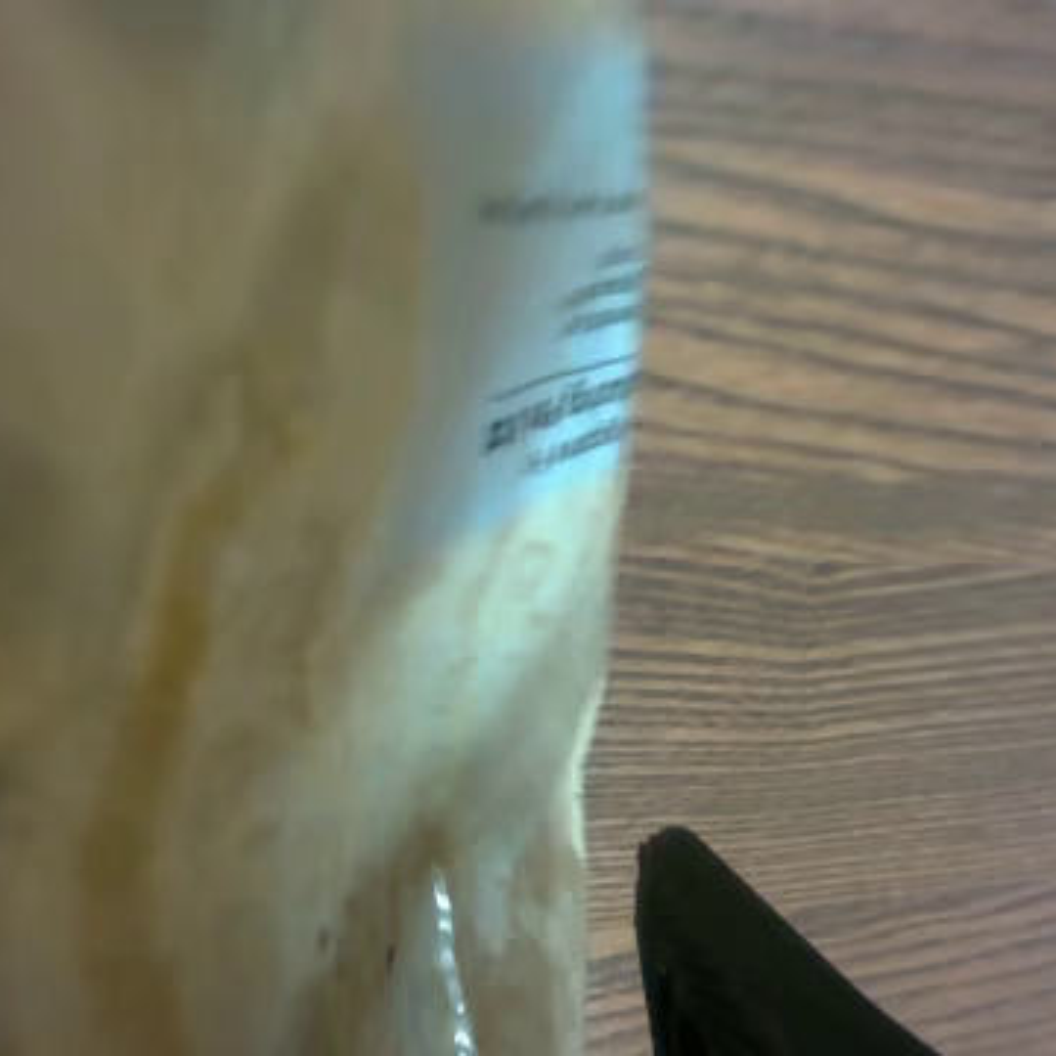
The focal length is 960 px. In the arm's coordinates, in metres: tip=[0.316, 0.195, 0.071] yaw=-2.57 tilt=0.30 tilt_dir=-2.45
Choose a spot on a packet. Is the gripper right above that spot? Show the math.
Packet: pixel (89, 327)
Spot straight below the gripper: (343, 570)
Gap right in the picture: about -0.035 m
Gap up in the picture: about 0.042 m
Picture right, in the arm's axes = (cos(yaw), sin(yaw)) = (cos(-2.57), sin(-2.57)) = (-0.841, -0.541)
Picture up, in the arm's axes = (-sin(yaw), cos(yaw)) = (0.541, -0.841)
Move = gap right * picture right + gap up * picture up = -0.035 * (-0.841, -0.541) + 0.042 * (0.541, -0.841) = (0.052, -0.016) m
Target = tip + move = (0.316, 0.195) + (0.052, -0.016) = (0.368, 0.179) m
Length of the move = sqrt(0.052^2 + (-0.016)^2) = 0.054 m
Lined up (within 0.02 m)? 0.054 >= 0.02, so no
